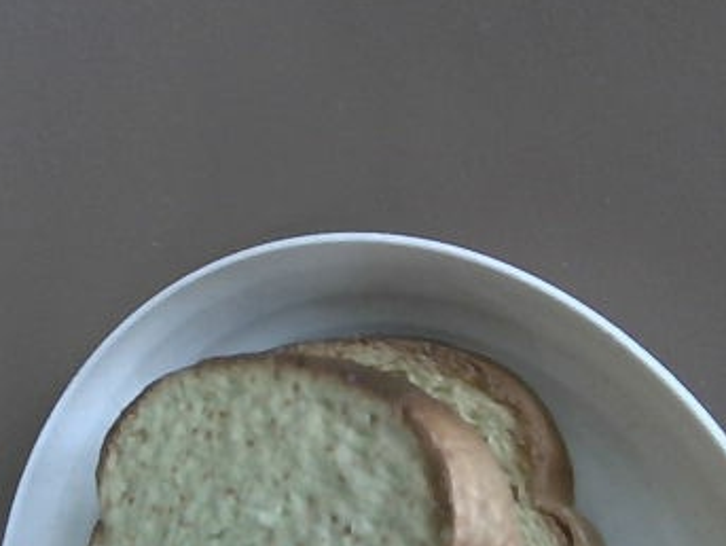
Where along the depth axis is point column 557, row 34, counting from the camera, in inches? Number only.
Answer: 8.6
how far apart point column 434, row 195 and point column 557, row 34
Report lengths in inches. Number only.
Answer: 1.7
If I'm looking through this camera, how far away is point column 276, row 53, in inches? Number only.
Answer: 10.0
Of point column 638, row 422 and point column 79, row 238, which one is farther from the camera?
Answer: point column 79, row 238
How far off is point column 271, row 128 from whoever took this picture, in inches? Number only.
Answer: 10.0
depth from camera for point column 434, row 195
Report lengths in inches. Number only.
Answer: 9.0
